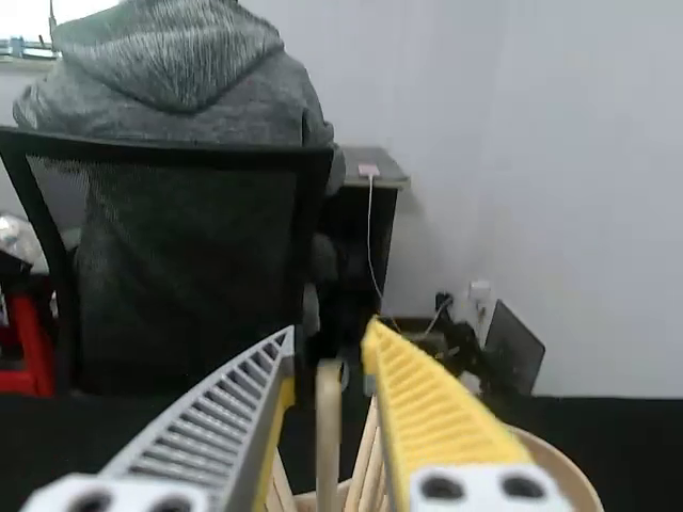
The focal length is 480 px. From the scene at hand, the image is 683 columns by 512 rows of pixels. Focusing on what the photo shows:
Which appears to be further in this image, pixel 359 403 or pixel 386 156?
pixel 386 156

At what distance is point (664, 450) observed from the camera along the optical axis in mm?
468

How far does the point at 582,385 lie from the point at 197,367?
0.838 m

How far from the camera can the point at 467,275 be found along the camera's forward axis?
1.644 m

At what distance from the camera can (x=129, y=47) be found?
2.039 feet

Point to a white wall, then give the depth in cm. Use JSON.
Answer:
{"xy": [576, 161], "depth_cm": 109.2}

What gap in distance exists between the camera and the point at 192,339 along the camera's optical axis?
0.802 m

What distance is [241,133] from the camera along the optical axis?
688 mm

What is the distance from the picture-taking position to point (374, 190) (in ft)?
4.821

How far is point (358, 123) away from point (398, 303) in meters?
0.668

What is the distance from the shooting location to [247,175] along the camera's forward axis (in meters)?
0.690

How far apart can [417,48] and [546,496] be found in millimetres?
1617

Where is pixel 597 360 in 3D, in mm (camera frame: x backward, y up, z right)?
(-1038, -235, 568)

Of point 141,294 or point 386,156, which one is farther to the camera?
point 386,156

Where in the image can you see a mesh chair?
[161,267]

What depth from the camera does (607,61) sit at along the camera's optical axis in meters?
0.995

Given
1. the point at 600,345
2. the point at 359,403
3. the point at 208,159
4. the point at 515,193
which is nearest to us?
the point at 359,403

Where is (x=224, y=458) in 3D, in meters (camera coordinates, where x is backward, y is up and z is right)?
(-0.082, -0.035, -0.018)

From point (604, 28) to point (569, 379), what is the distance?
2.528ft
